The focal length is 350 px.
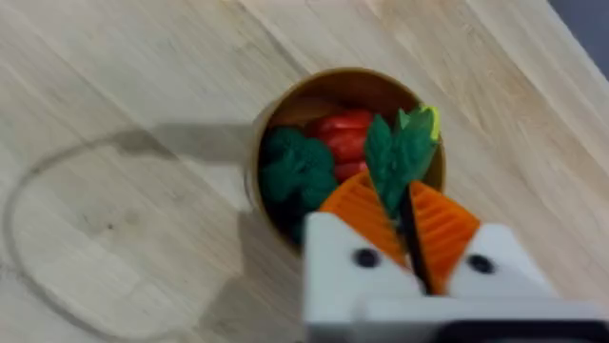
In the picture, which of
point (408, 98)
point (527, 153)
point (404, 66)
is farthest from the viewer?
point (527, 153)

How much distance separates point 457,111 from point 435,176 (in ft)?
0.49

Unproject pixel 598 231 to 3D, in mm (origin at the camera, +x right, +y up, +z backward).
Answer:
(359, -68, -420)

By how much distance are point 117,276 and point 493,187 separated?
0.38m

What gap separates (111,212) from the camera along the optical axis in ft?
0.92

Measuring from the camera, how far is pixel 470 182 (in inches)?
14.62

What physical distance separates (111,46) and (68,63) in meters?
0.04

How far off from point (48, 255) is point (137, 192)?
80mm

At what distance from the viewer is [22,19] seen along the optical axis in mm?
265

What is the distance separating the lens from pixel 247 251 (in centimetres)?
30.8

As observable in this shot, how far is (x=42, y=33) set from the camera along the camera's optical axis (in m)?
0.27

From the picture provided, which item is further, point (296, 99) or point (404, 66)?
point (404, 66)

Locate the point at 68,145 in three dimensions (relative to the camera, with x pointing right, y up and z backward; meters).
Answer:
(-0.184, 0.023, -0.272)

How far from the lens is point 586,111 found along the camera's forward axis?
0.41 metres

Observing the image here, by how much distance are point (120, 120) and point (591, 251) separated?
1.746 ft

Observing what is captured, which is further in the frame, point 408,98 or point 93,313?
point 93,313

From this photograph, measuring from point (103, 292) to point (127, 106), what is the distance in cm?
15.1

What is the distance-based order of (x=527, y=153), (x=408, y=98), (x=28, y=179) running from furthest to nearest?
1. (x=527, y=153)
2. (x=28, y=179)
3. (x=408, y=98)

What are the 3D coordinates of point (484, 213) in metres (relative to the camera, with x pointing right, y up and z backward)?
(0.199, -0.042, -0.376)

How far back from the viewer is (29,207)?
0.27m

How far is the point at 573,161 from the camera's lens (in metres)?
0.41

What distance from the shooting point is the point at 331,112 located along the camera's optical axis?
297 mm

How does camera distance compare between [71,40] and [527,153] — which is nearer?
[71,40]
